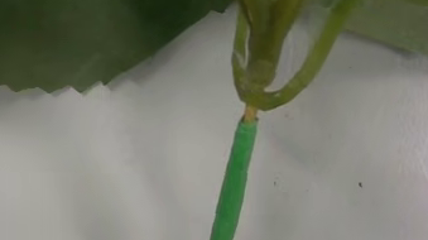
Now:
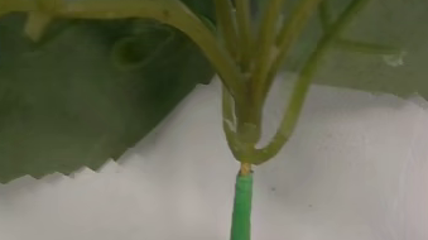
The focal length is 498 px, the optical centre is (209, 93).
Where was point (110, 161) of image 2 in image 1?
[99, 84]
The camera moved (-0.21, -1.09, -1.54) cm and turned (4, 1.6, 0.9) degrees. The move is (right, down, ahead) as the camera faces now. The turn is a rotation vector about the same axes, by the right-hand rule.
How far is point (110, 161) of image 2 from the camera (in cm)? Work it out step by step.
Same point in image 1: (99, 84)
Lens distortion: small
With the camera's turn undone = (99, 84) rotated by (-4, -1.6, -0.9) degrees = (84, 121)
Disparity in y = 121 − 161 = -40 px
Pixels from centre = 121 − 93 = 28 px
Depth = (focal length × move down − pixels from centre × move ahead) / disparity = (498 × (-1.09) − 28 × (-1.54)) / (-40) = (-542.82 − (-43.12)) / (-40) = -499.7 / (-40) = 12.5 cm
